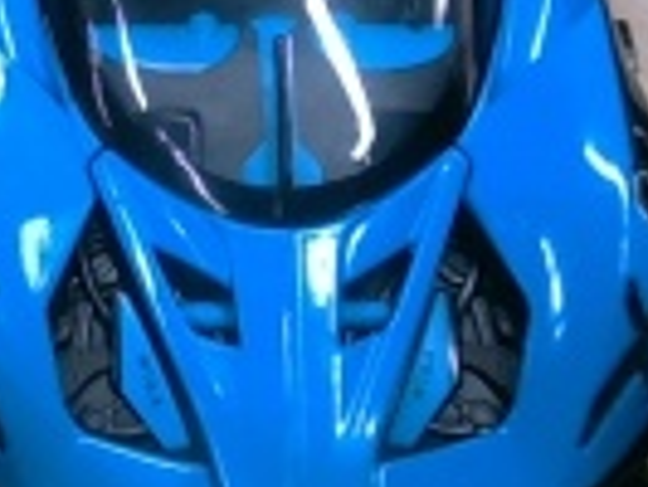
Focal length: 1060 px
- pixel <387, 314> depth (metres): 0.08
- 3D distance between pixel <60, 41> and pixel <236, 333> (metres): 0.03
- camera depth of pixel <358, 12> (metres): 0.08
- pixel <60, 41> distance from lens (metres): 0.08
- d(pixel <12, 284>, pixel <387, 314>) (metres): 0.03
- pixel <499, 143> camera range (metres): 0.08
